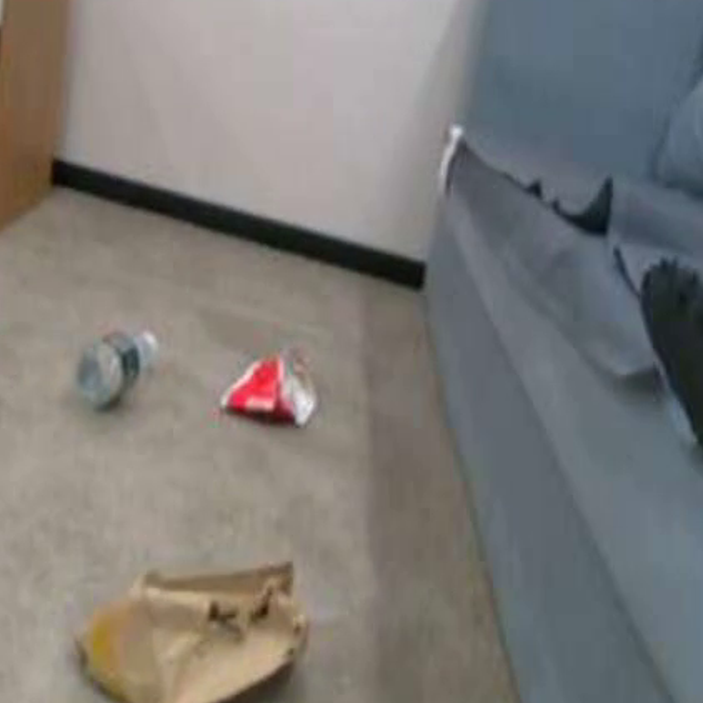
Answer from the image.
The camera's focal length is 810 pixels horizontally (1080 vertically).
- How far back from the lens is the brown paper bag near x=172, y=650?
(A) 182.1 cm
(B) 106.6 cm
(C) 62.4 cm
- (C) 62.4 cm
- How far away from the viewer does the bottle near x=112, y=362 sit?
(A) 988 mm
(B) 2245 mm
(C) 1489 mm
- (A) 988 mm
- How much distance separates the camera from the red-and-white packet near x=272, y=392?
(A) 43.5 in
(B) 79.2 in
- (A) 43.5 in
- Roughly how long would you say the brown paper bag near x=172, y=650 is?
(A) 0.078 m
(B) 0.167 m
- (B) 0.167 m
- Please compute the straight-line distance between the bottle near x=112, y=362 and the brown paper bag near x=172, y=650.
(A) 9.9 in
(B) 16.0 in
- (B) 16.0 in
